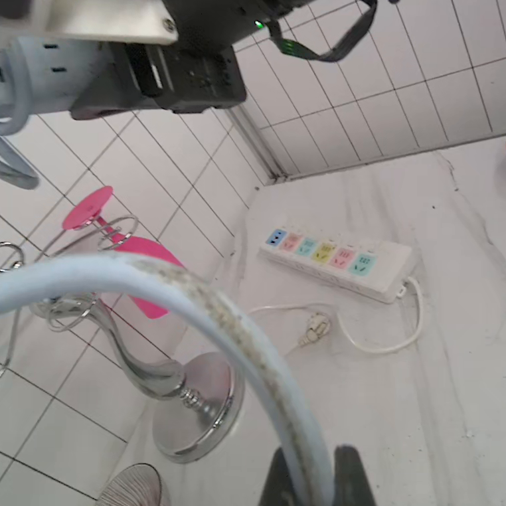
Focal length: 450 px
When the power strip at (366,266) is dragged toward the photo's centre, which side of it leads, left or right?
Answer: left
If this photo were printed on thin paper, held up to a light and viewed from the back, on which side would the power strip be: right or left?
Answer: left
